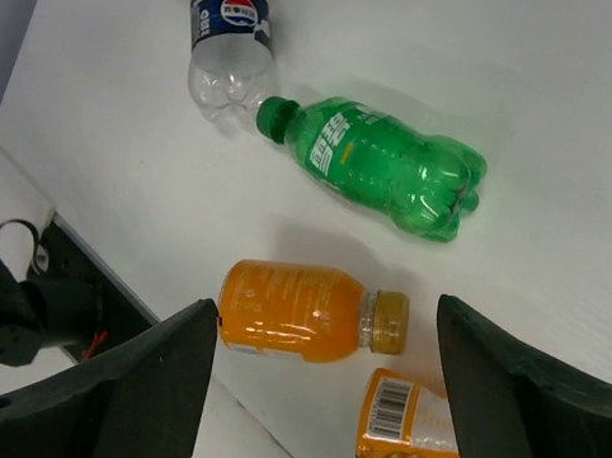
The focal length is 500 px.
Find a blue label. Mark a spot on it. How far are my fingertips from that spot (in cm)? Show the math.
Where the fingertips would meet: at (326, 308), depth ≈ 14.9 cm
Blue label: at (221, 10), depth ≈ 34.8 cm
Forward = object depth - fingertip depth = 34.8 - 14.9 = 19.9 cm
Right of the fingertips ≈ -8.0 cm
Down from the fingertips ≈ -18.2 cm
Total distance = √(forward² + right² + down²) = √(19.9² + (-8.0)² + (-18.2)²) = 28.1 cm
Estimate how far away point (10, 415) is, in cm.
6.7
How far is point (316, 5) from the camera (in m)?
0.373
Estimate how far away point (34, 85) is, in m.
0.537
